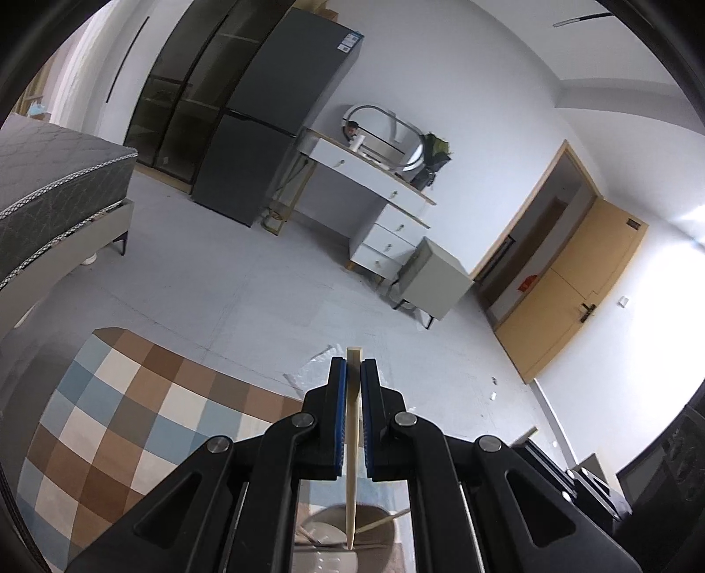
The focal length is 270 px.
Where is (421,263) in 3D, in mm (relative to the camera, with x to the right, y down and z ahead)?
(449, -241, 1693)

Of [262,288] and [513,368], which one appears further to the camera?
[513,368]

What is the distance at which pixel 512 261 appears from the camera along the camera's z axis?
3608 mm

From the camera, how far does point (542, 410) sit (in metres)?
1.989

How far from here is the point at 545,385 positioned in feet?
6.928

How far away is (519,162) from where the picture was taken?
1796 mm

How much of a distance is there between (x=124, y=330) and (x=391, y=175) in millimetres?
1565

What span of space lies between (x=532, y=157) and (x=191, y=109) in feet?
8.844

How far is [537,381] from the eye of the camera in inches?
86.57

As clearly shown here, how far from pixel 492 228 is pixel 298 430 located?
8.301 ft

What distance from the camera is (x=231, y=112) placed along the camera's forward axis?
116.8cm

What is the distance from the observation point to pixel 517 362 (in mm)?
2375

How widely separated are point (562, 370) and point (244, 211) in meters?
3.025

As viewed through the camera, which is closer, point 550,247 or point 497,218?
point 497,218

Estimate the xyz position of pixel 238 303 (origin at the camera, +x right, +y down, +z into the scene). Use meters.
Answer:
(-0.476, 0.010, 1.079)

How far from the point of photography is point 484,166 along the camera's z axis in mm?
1831

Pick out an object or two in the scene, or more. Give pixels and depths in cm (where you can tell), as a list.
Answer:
- pale wooden chopstick [352,446]
- checkered rug [132,418]: 25.9 cm
- grey utensil cup [374,512]: 19.9 cm

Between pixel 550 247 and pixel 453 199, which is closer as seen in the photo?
pixel 453 199
